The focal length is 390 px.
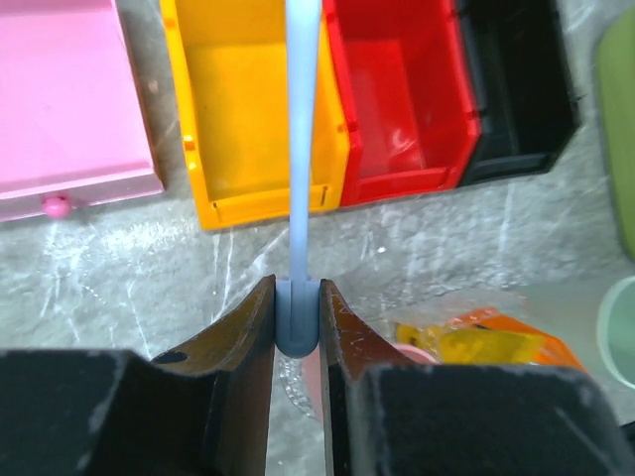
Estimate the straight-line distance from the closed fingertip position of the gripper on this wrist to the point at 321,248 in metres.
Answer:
0.222

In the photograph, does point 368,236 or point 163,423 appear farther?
point 368,236

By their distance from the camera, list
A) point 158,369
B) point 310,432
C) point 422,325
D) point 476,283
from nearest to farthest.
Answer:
1. point 158,369
2. point 422,325
3. point 310,432
4. point 476,283

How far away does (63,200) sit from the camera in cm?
27.6

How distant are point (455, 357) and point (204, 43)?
32.8 centimetres

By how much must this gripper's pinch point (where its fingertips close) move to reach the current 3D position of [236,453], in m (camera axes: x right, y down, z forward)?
(-0.009, 0.021, -0.079)

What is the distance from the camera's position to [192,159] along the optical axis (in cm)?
26.8

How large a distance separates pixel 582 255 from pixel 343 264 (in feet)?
0.982

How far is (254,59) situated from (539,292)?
35.0cm

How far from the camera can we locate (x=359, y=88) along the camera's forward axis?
0.389m

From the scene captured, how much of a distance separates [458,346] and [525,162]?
0.214 m

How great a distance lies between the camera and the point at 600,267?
46.1 centimetres

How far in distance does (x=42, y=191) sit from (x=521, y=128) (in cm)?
44.3

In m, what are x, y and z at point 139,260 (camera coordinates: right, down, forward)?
(-0.150, 0.017, 0.328)

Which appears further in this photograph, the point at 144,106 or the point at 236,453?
the point at 144,106

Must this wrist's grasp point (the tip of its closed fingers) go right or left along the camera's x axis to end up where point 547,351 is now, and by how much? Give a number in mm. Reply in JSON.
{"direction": "right", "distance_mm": 157}

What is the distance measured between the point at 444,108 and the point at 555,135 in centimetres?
12.6

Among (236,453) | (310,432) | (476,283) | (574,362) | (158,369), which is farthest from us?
(476,283)

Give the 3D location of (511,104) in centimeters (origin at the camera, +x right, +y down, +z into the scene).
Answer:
(21.4, -14.9, 42.2)

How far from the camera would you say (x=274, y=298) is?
0.413ft

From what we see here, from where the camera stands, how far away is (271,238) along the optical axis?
14.12 inches

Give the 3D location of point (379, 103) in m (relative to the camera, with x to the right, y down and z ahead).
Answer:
(0.065, -0.140, 0.395)

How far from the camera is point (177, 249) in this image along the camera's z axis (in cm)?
33.6

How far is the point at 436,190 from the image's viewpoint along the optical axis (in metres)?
0.372

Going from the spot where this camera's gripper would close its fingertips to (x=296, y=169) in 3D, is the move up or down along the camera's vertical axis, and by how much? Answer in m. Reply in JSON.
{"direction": "up", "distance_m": 0.041}

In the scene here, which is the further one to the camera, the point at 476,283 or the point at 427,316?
the point at 476,283

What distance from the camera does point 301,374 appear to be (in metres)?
0.358
